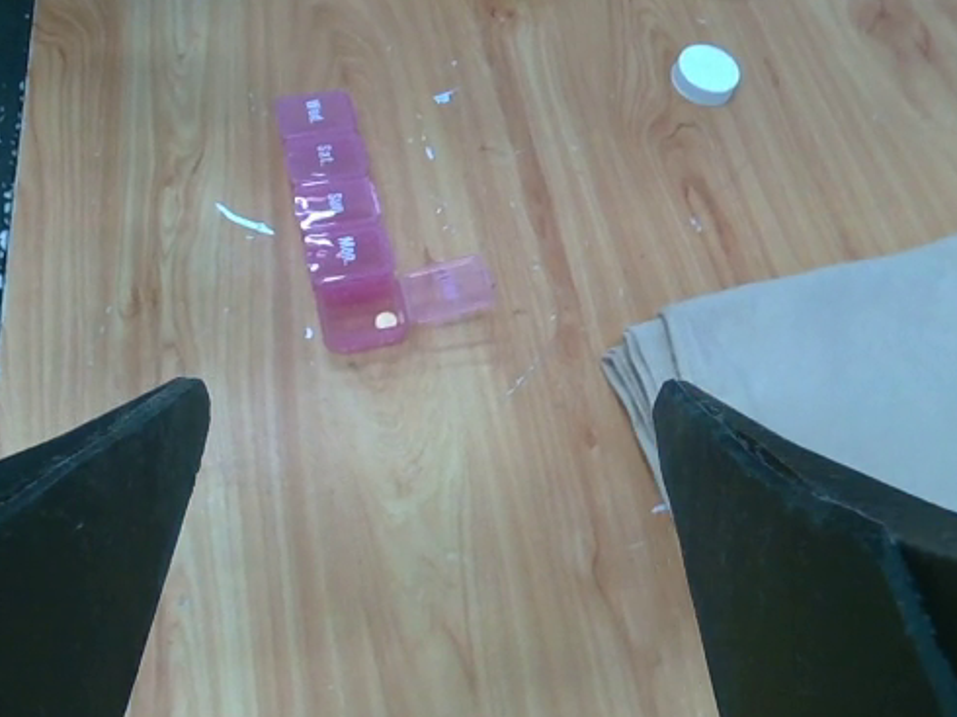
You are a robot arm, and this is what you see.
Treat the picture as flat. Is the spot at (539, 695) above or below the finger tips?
below

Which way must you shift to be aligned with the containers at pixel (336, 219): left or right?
left

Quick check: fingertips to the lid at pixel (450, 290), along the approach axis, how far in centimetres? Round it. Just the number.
15

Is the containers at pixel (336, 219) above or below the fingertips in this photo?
above

